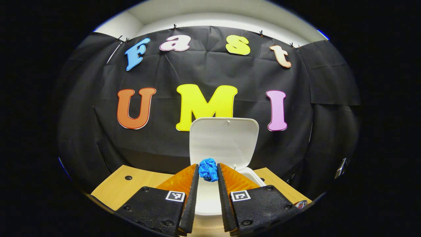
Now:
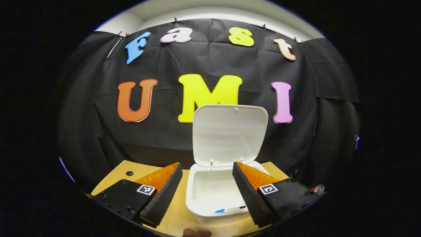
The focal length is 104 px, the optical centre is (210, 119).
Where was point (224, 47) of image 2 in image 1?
[221, 56]
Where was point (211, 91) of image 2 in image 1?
[207, 101]
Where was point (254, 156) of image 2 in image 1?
[247, 163]
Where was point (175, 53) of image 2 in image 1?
[173, 62]
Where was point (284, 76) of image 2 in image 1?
[279, 84]
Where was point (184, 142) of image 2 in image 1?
[182, 149]
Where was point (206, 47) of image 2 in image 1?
[204, 57]
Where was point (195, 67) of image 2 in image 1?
[192, 77]
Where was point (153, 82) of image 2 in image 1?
[152, 91]
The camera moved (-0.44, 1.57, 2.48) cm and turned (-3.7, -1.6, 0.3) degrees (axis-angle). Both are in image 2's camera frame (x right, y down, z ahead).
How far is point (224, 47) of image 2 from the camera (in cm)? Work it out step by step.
In image 1: (221, 56)
Lens distortion: too large to triangulate
Depth ≈ 48.3 cm
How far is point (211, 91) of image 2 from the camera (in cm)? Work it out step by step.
In image 1: (207, 101)
Lens distortion: too large to triangulate
Depth ≈ 51.2 cm
